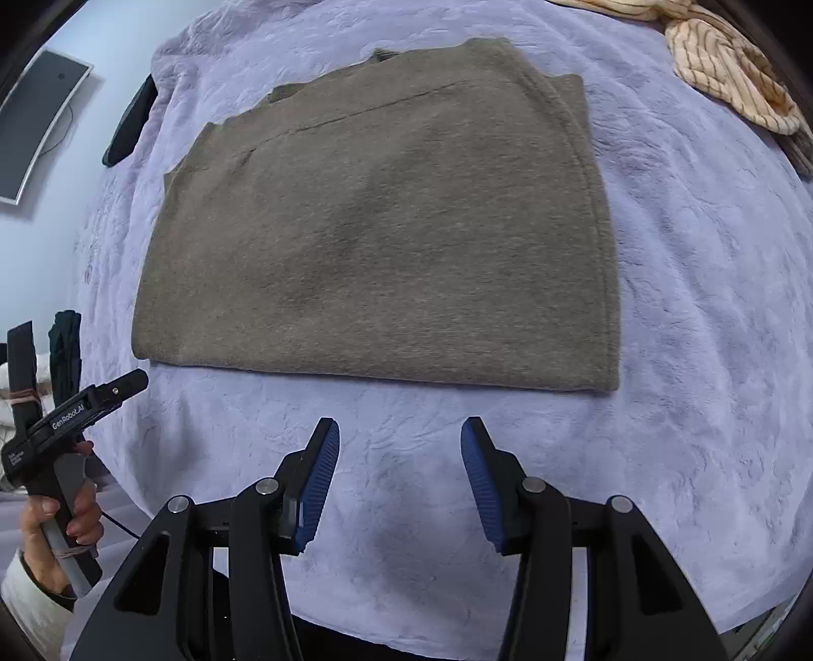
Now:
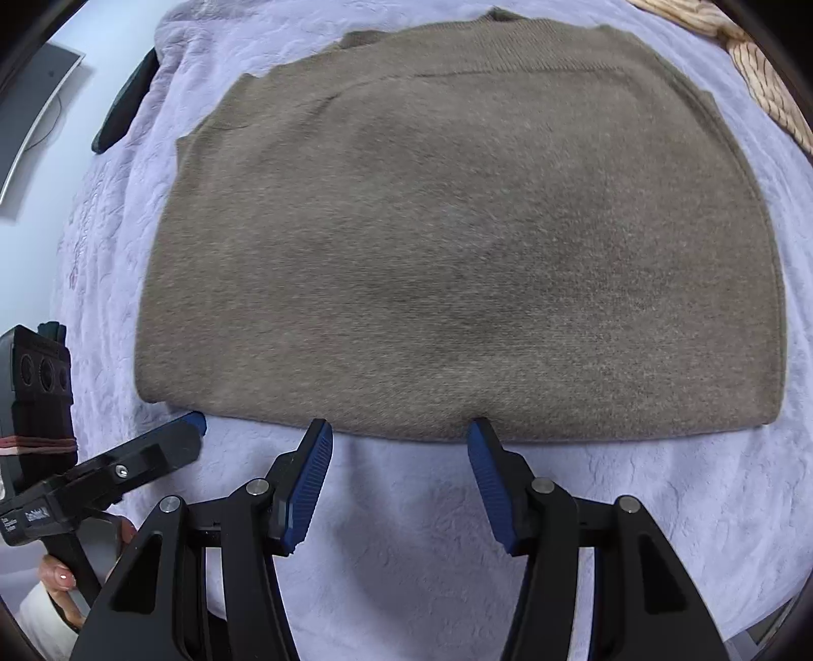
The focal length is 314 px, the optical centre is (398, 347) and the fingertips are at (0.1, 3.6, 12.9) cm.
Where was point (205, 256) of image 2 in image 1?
[177, 262]
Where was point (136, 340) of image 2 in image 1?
[134, 318]
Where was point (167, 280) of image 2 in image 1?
[154, 278]
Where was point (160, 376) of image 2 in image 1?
[148, 339]
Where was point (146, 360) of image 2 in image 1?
[139, 329]
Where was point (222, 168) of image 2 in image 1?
[190, 201]
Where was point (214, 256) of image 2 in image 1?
[182, 262]
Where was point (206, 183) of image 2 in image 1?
[180, 211]
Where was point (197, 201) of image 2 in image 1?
[174, 224]
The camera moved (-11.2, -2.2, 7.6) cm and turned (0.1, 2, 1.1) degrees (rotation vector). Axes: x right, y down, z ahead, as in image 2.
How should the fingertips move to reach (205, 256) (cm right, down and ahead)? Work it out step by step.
In image 1: (177, 262)
Lens distortion: too large to triangulate
Estimated depth ≈ 17.5 cm
Right of the camera ≈ -13.0 cm
Down from the camera ≈ -6.1 cm
From the fingertips = (right, down, depth) - fingertips = (-13.0, -6.1, 17.5) - (0.1, 3.6, 12.9) = (-13.1, -9.7, 4.6) cm
Between the fingers? no
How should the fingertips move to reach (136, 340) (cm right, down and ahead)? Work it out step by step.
In image 1: (134, 318)
Lens distortion: too large to triangulate
Estimated depth ≈ 16.8 cm
Right of the camera ≈ -19.0 cm
Down from the camera ≈ -0.5 cm
From the fingertips = (right, down, depth) - fingertips = (-19.0, -0.5, 16.8) - (0.1, 3.6, 12.9) = (-19.1, -4.1, 3.9) cm
Between the fingers? no
